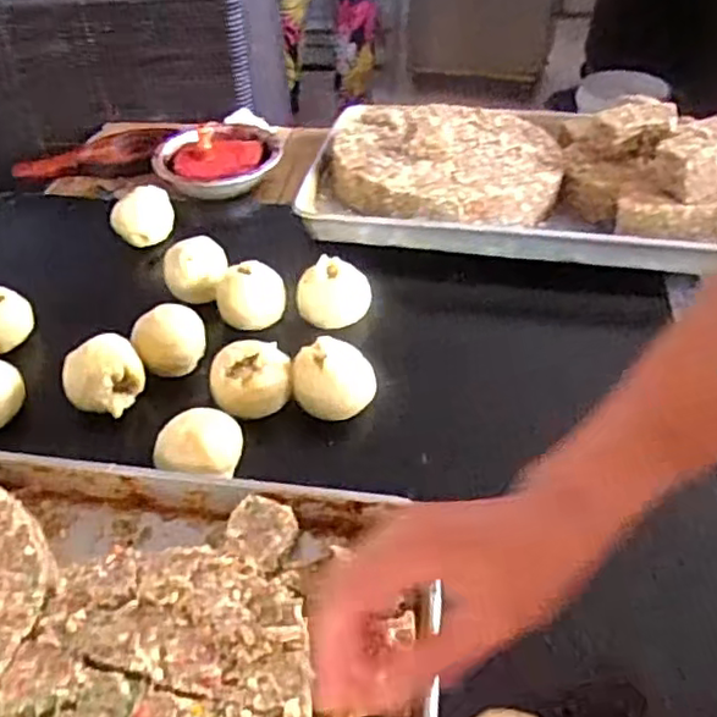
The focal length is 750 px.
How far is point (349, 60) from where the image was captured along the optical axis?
2694 mm

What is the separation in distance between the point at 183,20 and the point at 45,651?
1.019 meters

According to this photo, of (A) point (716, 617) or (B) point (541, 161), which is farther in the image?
(B) point (541, 161)

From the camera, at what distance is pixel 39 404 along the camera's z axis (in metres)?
0.782

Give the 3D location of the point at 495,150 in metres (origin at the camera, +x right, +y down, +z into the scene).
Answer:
(0.186, -0.290, 1.058)

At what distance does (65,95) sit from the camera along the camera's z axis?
1.258 m

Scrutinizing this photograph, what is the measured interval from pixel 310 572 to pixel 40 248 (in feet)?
2.426

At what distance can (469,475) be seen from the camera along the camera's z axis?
0.891 meters

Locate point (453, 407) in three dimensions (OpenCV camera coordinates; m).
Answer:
(0.108, 0.056, 0.898)

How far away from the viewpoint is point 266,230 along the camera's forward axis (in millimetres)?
1052

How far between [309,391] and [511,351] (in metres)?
0.293

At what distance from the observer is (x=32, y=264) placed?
3.520 feet

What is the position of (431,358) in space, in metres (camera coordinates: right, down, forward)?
(0.083, -0.001, 0.895)

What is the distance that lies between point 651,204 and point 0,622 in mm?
806

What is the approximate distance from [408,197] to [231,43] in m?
0.551

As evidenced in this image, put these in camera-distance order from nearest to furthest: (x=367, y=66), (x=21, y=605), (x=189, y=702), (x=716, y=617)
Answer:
(x=189, y=702) < (x=21, y=605) < (x=716, y=617) < (x=367, y=66)

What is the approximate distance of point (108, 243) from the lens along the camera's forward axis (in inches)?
43.36

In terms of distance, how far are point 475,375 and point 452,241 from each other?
163 mm

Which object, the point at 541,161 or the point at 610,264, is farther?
the point at 541,161

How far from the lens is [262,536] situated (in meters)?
0.571

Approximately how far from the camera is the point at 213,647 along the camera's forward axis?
50.2cm

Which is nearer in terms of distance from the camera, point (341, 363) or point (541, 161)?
point (341, 363)

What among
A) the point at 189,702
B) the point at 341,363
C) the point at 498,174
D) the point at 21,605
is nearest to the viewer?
the point at 189,702
